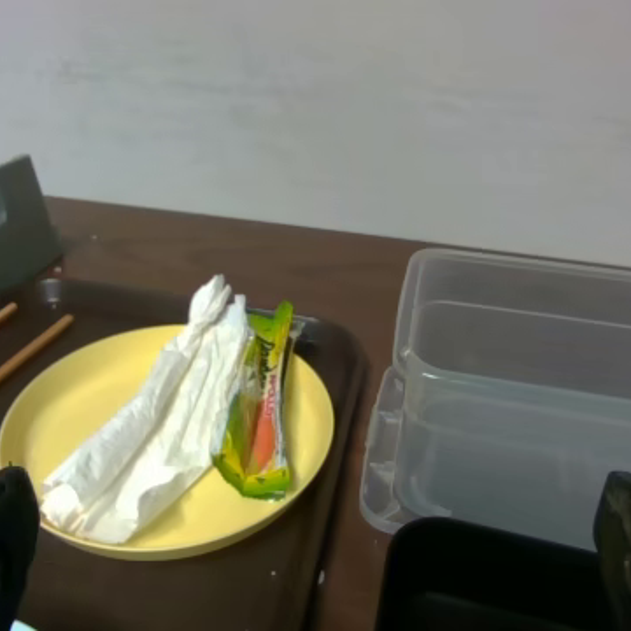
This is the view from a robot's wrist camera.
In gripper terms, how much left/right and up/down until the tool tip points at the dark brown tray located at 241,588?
0.031 meters left, 0.148 meters down
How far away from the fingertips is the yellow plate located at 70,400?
about 0.295 meters
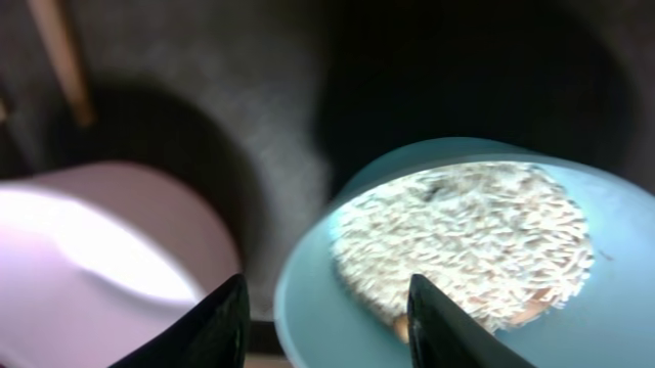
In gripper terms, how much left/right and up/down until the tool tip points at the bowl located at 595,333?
0.099 meters right, 0.029 meters down
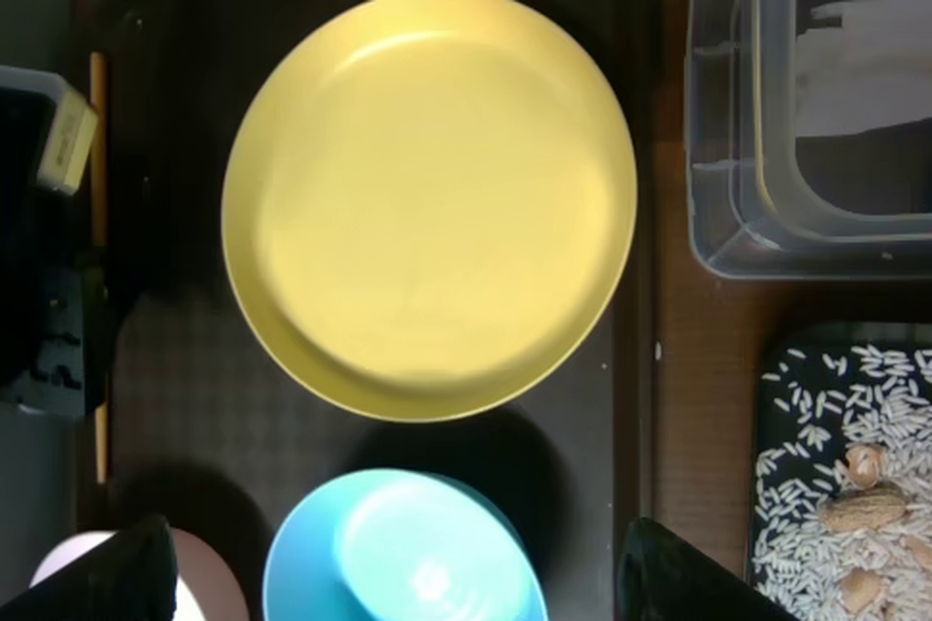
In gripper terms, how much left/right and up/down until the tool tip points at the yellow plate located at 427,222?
0.015 meters right, 0.004 meters up
